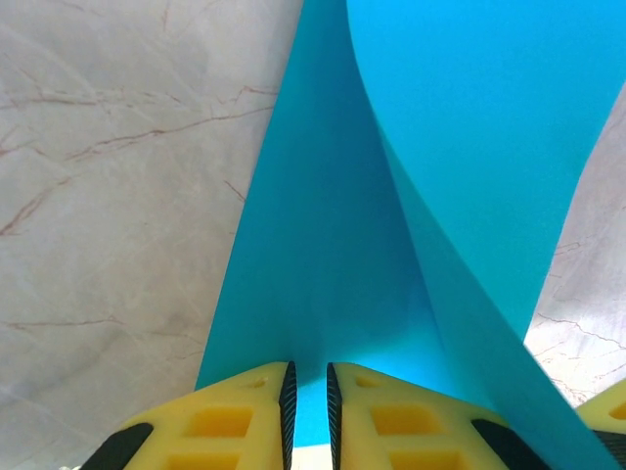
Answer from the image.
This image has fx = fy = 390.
Prompt: Please tell me whether the spot at pixel (250,78) or the spot at pixel (331,345) is farther from the camera. Reply in plain English.
Response: The spot at pixel (331,345) is more distant.

Prompt: The spot at pixel (105,373) from the spot at pixel (331,345), distance? Reply in plain English.
Response: They're about 1.9 inches apart.

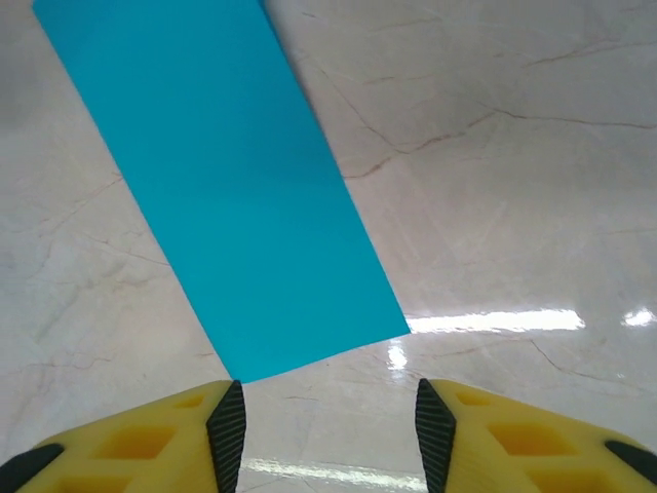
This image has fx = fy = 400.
Prompt: Please tell me whether the spot at pixel (302,58) or the spot at pixel (292,420) is farther from the camera. Reply in plain English.
Response: The spot at pixel (292,420) is more distant.

Prompt: The spot at pixel (292,420) from the spot at pixel (31,299), distance? Reply in plain English.
Response: They're about 7.1 inches apart.

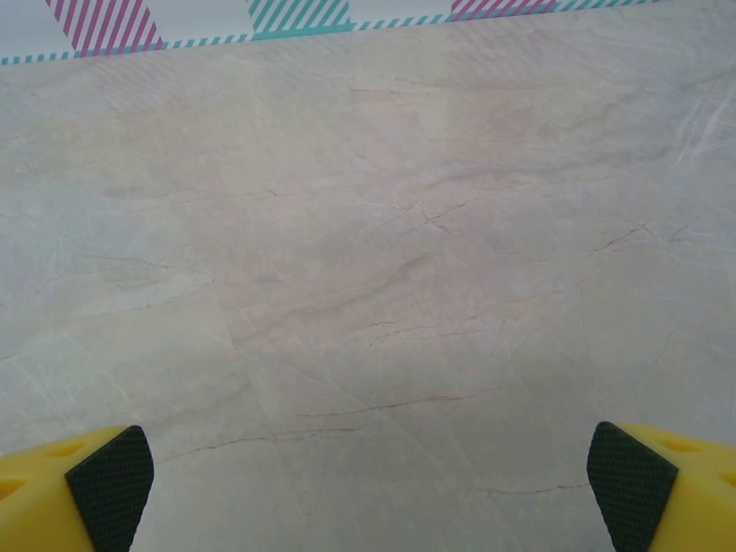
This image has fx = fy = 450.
Prompt: Please tell me whether the spot at pixel (458,516) or the spot at pixel (73,192) is farther from the camera. Reply in plain English.
Response: The spot at pixel (73,192) is more distant.

Prompt: The spot at pixel (73,192) from the spot at pixel (446,58), distance? Reply in plain English.
Response: They're about 10.5 inches apart.

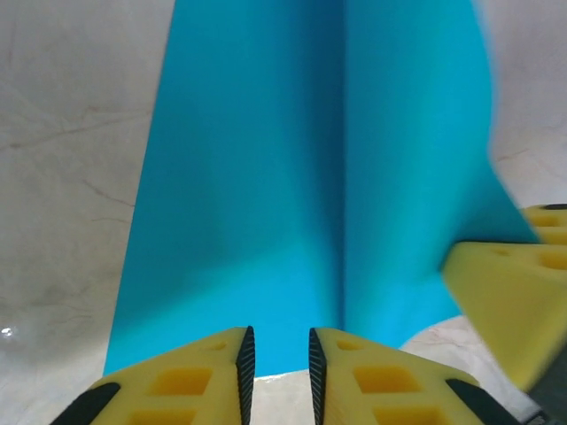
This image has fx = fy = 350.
Prompt: Please tell me whether the spot at pixel (25,69) or the spot at pixel (546,73) is farther from the camera. Reply in plain English.
Response: The spot at pixel (546,73) is more distant.

Prompt: The spot at pixel (361,376) from the spot at pixel (244,192), distance? Reply in plain English.
Response: They're about 2.4 inches apart.

